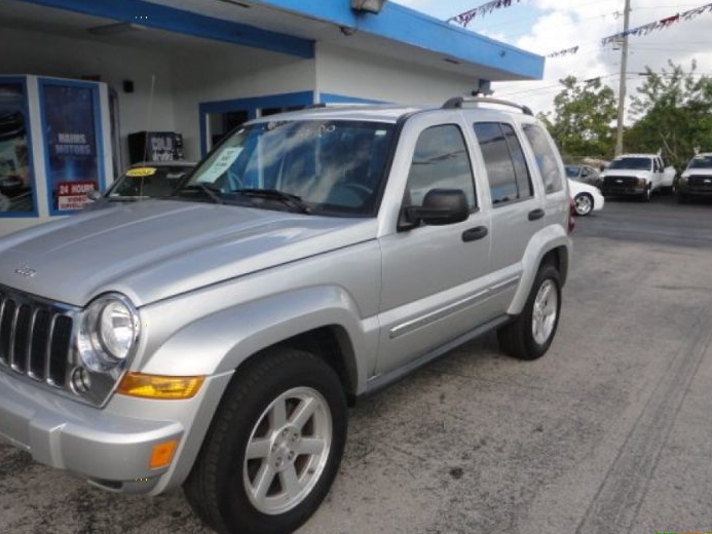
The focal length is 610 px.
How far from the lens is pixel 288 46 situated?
1057 centimetres

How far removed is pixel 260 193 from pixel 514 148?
214 centimetres

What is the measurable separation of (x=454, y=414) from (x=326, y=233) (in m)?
1.82

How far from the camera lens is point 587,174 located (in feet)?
85.4

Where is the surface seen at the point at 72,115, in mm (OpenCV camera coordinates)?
(-4701, -2511, 9960)

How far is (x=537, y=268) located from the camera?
4.74m

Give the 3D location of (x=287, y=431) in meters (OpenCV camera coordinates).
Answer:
(-0.30, 0.73, 2.67)

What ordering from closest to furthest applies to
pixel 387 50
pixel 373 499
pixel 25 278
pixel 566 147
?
pixel 25 278 → pixel 373 499 → pixel 387 50 → pixel 566 147

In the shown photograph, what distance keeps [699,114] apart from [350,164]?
1402 inches

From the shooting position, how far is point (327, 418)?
285cm

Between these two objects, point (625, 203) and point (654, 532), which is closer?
point (654, 532)

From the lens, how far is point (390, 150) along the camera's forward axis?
11.0 feet

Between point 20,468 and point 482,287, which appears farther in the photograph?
point 482,287

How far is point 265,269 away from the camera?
8.41 feet

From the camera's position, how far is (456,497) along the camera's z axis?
3.07m

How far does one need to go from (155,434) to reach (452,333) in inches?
86.5

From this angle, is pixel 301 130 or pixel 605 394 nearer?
pixel 301 130

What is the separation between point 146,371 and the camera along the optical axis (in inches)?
85.6

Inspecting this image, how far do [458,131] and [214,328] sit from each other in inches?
92.1

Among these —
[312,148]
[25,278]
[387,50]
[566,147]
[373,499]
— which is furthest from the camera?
[566,147]

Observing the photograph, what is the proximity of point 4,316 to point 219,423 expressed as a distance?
1.09 metres

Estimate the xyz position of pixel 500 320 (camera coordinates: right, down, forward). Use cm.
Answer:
(107, 40, 449)

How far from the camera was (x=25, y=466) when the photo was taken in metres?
3.24
